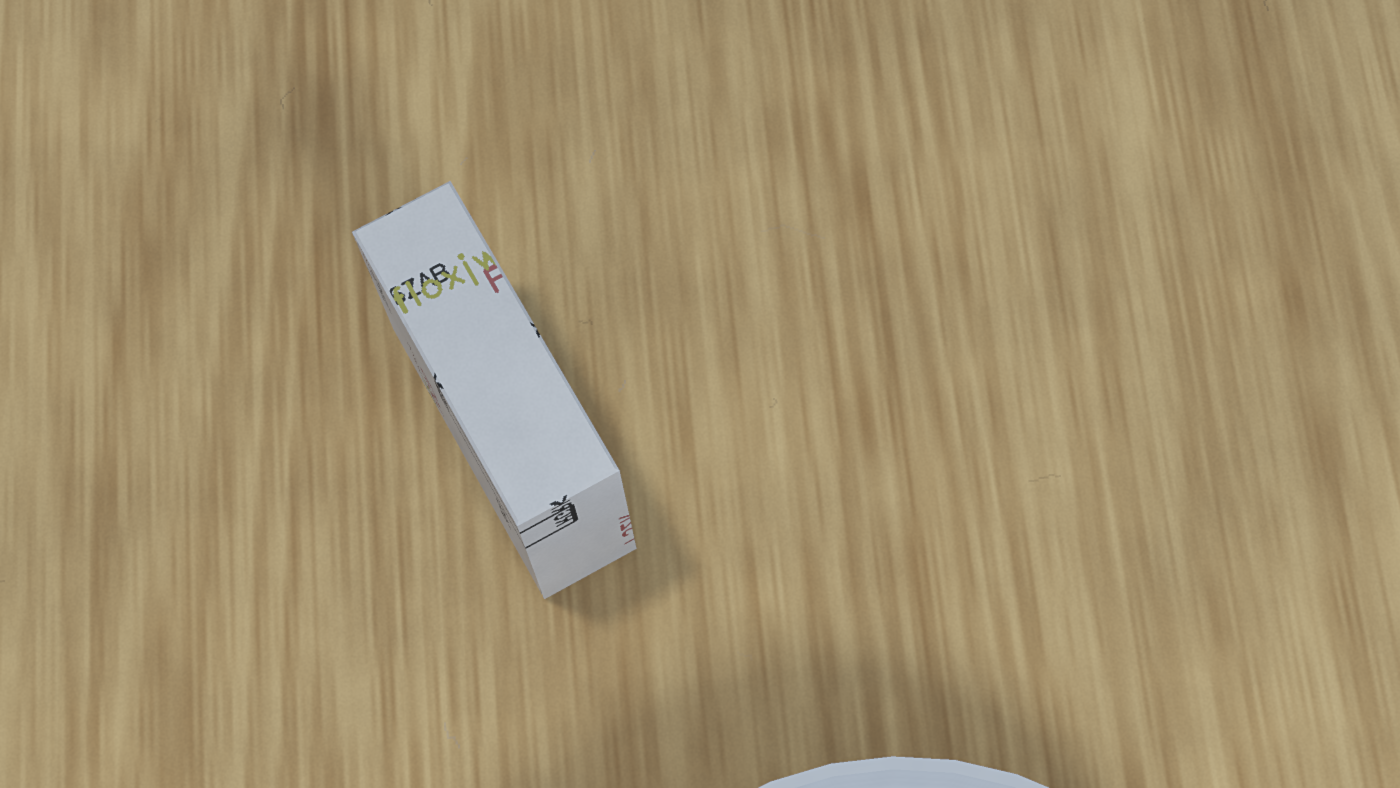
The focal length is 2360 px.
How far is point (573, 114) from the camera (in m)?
0.67
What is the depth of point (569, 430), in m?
0.56
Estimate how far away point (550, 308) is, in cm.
64.6
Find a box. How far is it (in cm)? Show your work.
Position in the image: (498, 389)
Edge pixels: (399, 208), (600, 567)
Apparent span = sqrt((600 - 399)^2 + (567 - 208)^2) = 411 px
Actual span: about 10.6 cm
Depth = focal length * actual span / apparent span = 2360 * 10.6 / 411 = 60.9 cm
